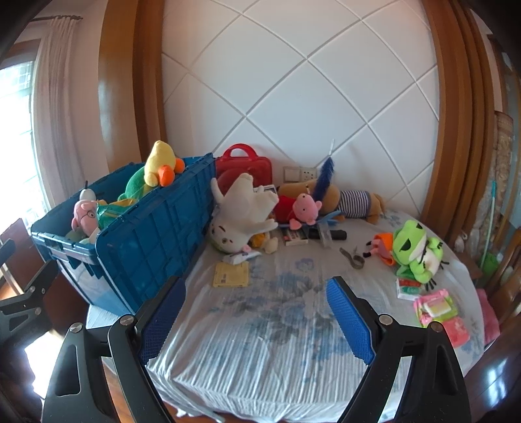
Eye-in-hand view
Relative to the blue crate at (150, 244), is steering to the right a move toward or away from it? -> away from
Starting from the centre of the picture, which direction leads away from the blue crate at (150, 244), left or right? -> right
